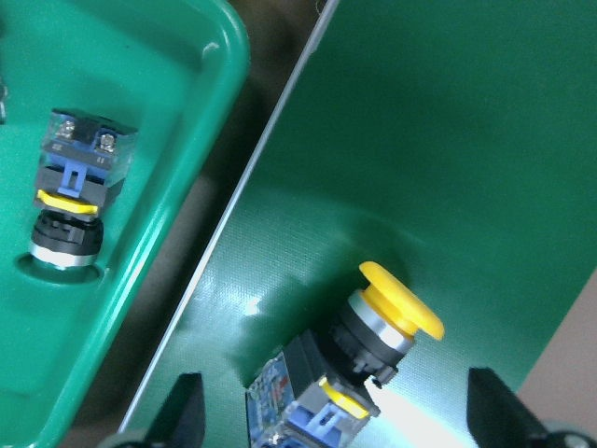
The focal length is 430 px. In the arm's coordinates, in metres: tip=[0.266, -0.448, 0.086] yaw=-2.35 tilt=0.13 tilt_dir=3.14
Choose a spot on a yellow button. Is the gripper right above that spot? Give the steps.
Yellow button: at (377, 359)
Where the gripper would land: (333, 383)
Error right in the image ≈ 0.016 m
Error up in the image ≈ 0.009 m
Image right, in the arm's axes = (cos(yaw), sin(yaw)) = (cos(-2.35), sin(-2.35)) = (-0.703, -0.711)
Image up, in the arm's axes = (-sin(yaw), cos(yaw)) = (0.711, -0.703)
Move = error right × image right + error up × image up = 0.016 × (-0.703, -0.711) + 0.009 × (0.711, -0.703) = (-0.005, -0.018) m
Goal = tip + move = (0.266, -0.448) + (-0.005, -0.018) = (0.261, -0.466) m
Distance to move = √((-0.005)² + (-0.018)²) = 0.019 m
Lined up (within 0.02 m)? 0.019 < 0.02, so yes
